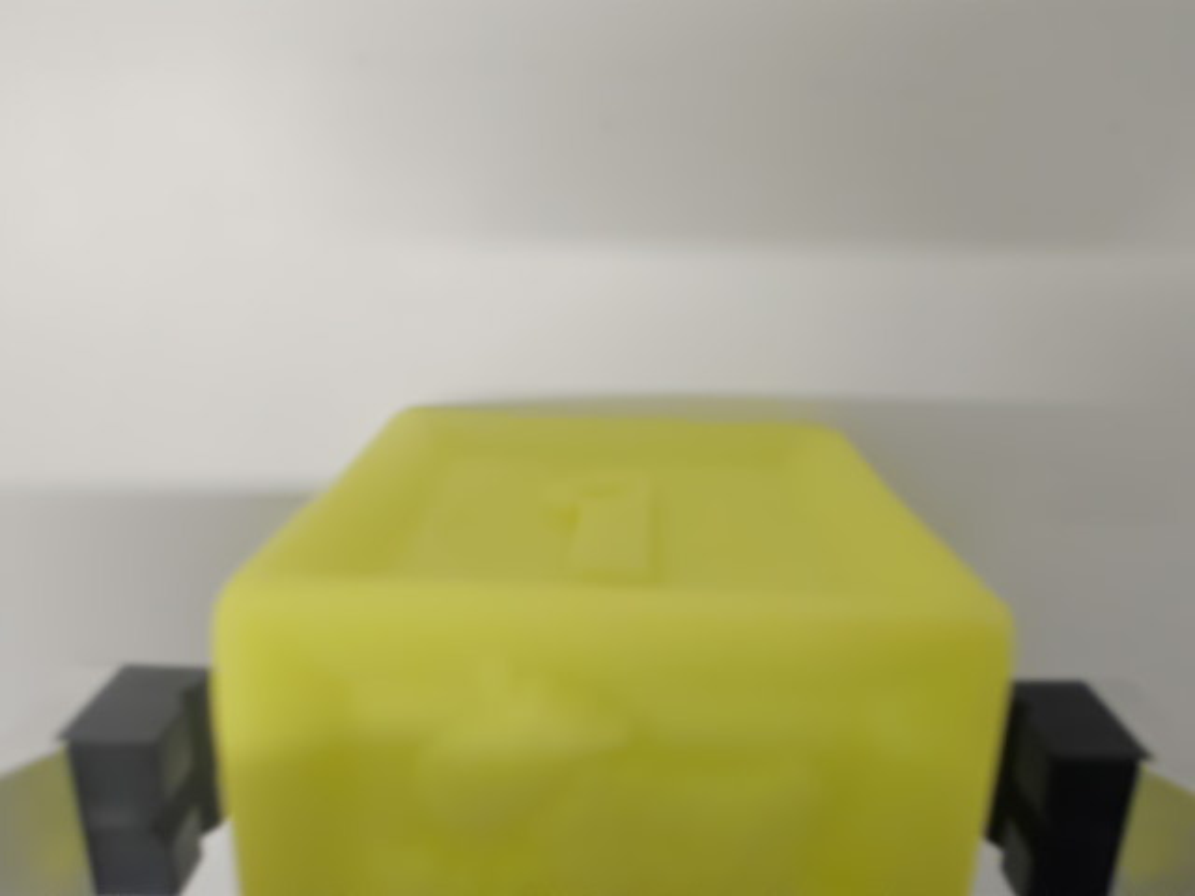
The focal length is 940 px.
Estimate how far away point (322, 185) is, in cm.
10.9
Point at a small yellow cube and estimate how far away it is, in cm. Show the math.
Location: (557, 654)
Edge pixels: (217, 653), (1009, 653)
Size in pixels = 1009 − 217 = 792 px
Real size ≈ 5.4 cm
Depth = focal length × real size ÷ size in pixels = 940 × 5.4 ÷ 792 = 6.4 cm
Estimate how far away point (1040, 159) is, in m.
0.108
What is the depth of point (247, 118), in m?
0.107
